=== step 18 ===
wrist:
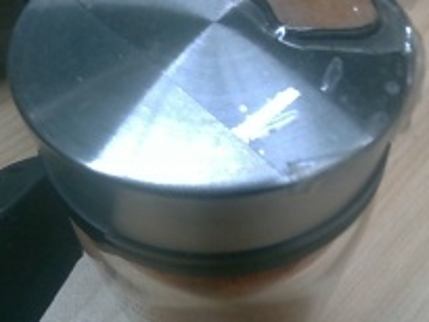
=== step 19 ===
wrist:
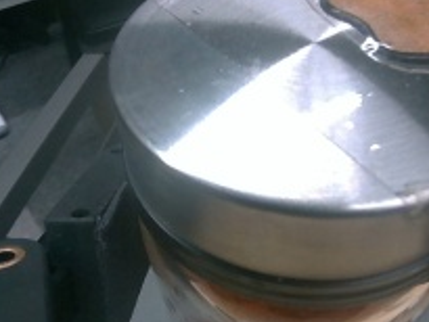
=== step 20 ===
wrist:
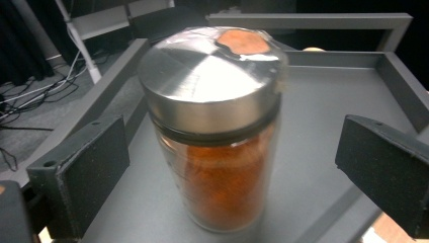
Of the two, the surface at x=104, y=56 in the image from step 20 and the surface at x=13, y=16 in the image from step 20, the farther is the surface at x=104, y=56 in the image from step 20.
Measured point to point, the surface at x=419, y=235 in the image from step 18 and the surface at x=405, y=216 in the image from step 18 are 9 millimetres apart.
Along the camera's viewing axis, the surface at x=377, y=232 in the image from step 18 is 177 millimetres out.
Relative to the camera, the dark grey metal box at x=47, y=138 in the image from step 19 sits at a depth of 190 millimetres.
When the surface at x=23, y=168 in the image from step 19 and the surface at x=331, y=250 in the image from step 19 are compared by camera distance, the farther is the surface at x=23, y=168 in the image from step 19.
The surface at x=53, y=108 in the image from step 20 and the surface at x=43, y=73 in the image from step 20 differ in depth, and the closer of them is the surface at x=53, y=108 in the image from step 20.
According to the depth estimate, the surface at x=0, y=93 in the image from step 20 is 1679 millimetres from the camera.
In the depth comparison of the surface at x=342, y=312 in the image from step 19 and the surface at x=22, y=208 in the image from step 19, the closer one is the surface at x=342, y=312 in the image from step 19.
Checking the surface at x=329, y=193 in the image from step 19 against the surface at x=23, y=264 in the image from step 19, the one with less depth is the surface at x=329, y=193 in the image from step 19.
